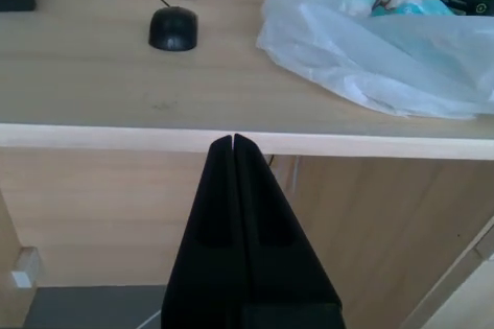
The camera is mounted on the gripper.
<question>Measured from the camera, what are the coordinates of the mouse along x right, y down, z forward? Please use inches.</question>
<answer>(-1.3, -5.2, 13.6)</answer>
